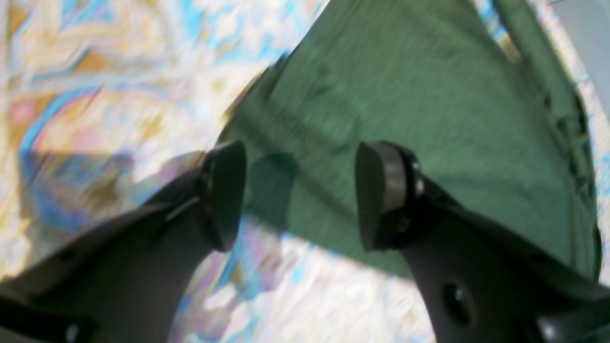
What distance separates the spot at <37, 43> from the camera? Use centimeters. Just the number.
12.5

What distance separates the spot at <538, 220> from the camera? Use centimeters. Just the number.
36.4

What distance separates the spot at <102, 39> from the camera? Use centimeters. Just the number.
13.7

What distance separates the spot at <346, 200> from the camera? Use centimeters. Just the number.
20.5

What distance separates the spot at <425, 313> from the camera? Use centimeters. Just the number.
23.7

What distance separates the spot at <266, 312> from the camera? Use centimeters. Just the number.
17.1

